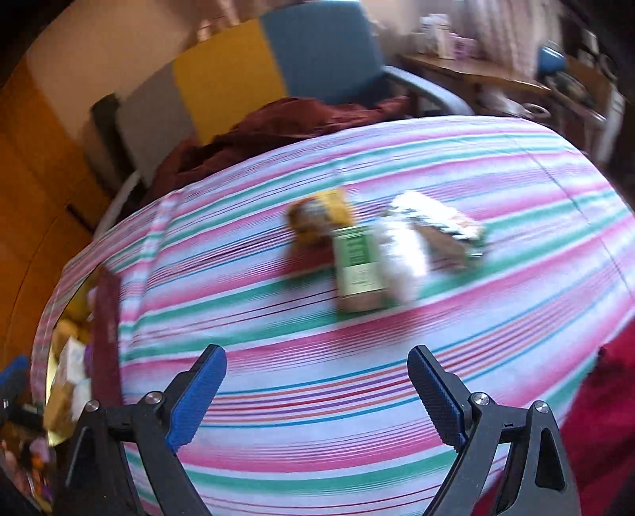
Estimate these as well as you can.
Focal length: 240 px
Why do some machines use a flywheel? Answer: A flywheel stores rotational energy and helps keep the machine's speed steady.
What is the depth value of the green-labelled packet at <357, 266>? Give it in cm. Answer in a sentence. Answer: It's 19.0 centimeters away.
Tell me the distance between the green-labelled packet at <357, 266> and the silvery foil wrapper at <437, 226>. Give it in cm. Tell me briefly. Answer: Just about 8.9 centimeters.
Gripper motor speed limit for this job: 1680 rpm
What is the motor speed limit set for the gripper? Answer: 1680 rpm
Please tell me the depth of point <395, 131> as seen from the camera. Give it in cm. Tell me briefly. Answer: About 34.2 centimeters from the camera.
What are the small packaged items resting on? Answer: A striped tablecloth
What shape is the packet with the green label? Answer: Roughly rectangular
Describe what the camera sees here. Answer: A few small packaged items sit close together on a table draped with a colourful cloth, with two dark gripper fingers with blue pads reaching in from the bottom. Behind the table is a chair with blue, yellow and grey sections and a dark red cloth lying on it. The room also has wooden furniture and a cluttered side table in the background.
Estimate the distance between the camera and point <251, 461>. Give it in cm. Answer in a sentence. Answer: Its depth is about 14.9 centimeters.
